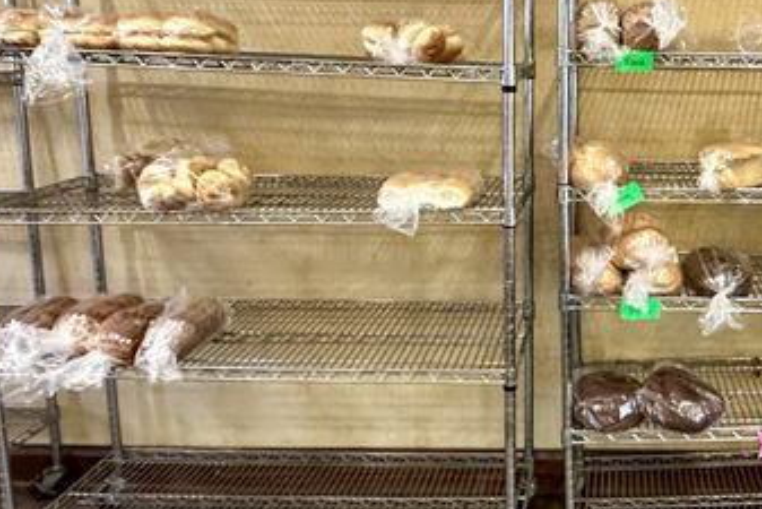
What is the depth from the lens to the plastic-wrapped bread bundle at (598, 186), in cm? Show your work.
Opposite edges: (599, 141), (599, 218)
Actual size across the view ≈ 18.1 cm
Apparent size = 218 − 141 = 77 px
Focal length ≈ 800 px
Depth = focal length × actual size / apparent size = 800 × 18.1 / 77 = 188.1 cm
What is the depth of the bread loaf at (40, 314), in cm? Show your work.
Opposite edges: (2, 323), (77, 301)
Actual size across the view ≈ 19.9 cm
Apparent size = √((77 − 2)² + (323 − 301)²) = 78 px
Depth = focal length × actual size / apparent size = 800 × 19.9 / 78 = 204.1 cm
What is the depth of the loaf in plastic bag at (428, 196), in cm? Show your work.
Opposite edges: (375, 198), (476, 198)
Actual size across the view ≈ 24.2 cm
Apparent size = 476 − 375 = 101 px
Depth = focal length × actual size / apparent size = 800 × 24.2 / 101 = 191.7 cm
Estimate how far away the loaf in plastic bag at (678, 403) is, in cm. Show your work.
Opposite edges: (641, 399), (724, 399)
Actual size across the view ≈ 20.3 cm
Apparent size = 724 − 641 = 83 px
Depth = focal length × actual size / apparent size = 800 × 20.3 / 83 = 195.7 cm
